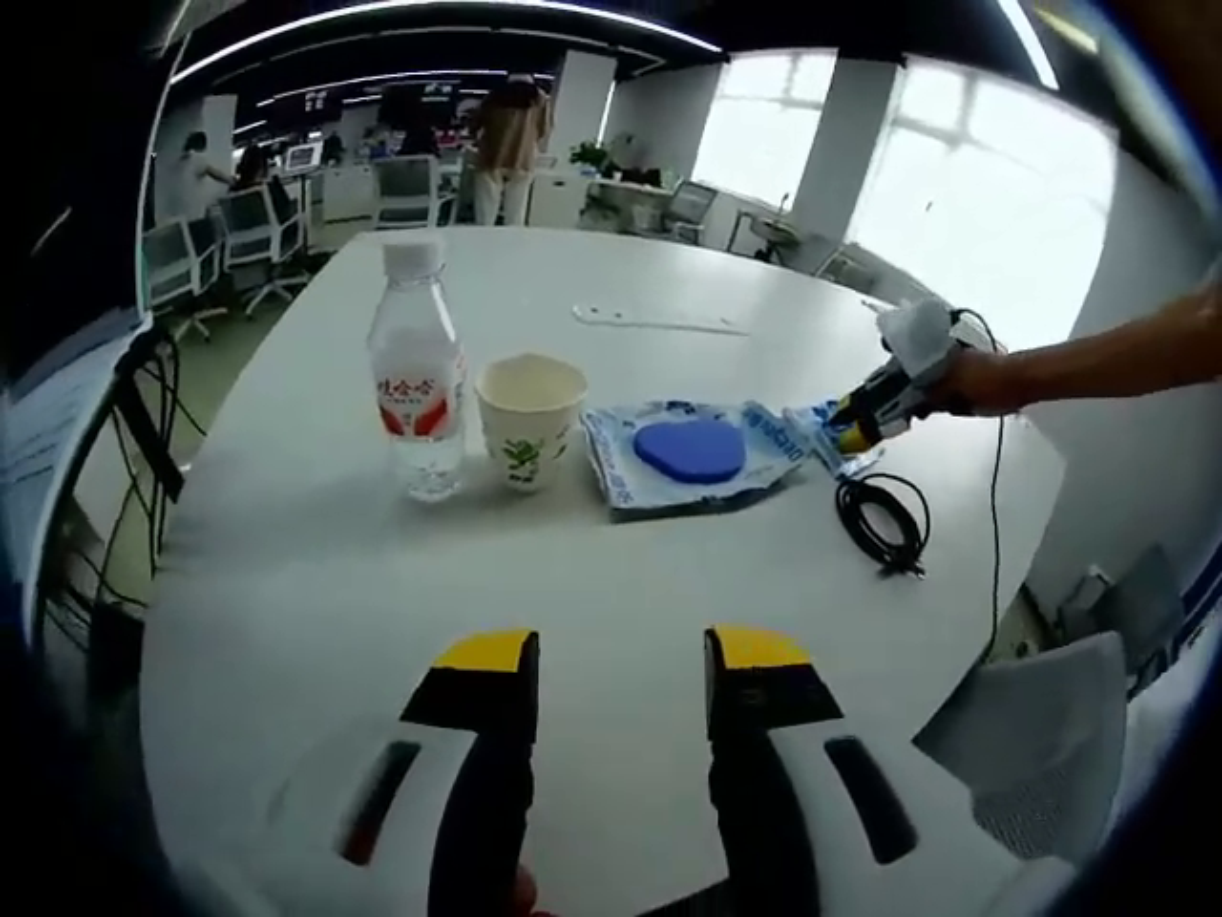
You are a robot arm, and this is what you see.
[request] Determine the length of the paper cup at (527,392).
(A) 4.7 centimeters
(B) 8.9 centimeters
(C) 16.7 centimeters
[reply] (B) 8.9 centimeters
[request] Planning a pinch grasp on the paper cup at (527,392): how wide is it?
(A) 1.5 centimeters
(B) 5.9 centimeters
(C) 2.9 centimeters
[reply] (B) 5.9 centimeters
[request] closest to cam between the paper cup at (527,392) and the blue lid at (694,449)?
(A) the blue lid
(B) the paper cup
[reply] (B) the paper cup
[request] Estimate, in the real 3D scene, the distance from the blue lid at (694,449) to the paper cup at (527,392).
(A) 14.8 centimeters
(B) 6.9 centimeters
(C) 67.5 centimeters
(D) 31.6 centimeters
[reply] (A) 14.8 centimeters
